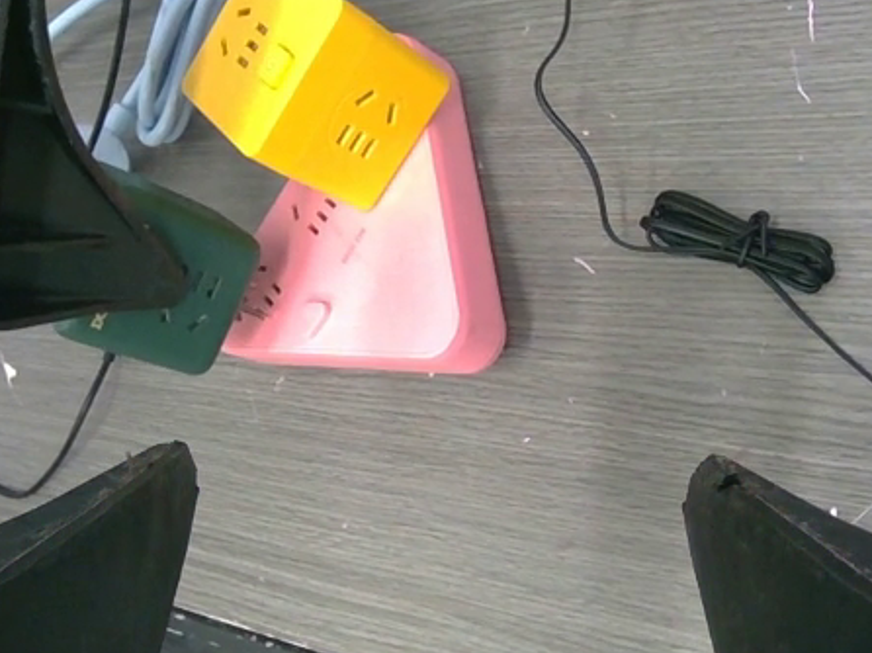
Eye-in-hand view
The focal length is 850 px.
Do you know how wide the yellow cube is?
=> ~0.08 m
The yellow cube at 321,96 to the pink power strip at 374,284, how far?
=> ~0.07 m
